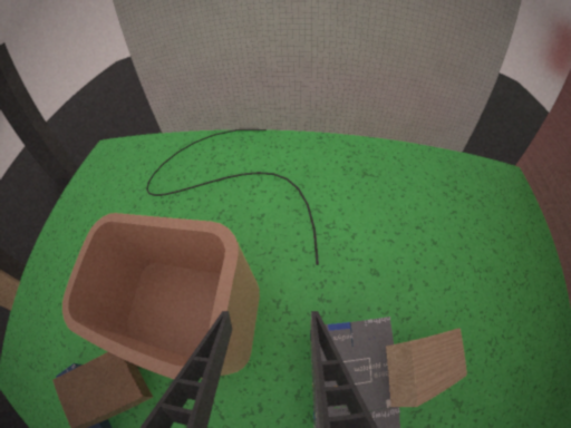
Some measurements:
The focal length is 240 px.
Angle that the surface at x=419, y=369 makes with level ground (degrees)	28
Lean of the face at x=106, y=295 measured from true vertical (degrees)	0
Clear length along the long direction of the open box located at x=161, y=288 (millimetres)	126
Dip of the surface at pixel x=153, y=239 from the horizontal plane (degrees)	90
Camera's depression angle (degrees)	56
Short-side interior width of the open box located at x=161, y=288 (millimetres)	88
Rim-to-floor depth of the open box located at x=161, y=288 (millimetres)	85
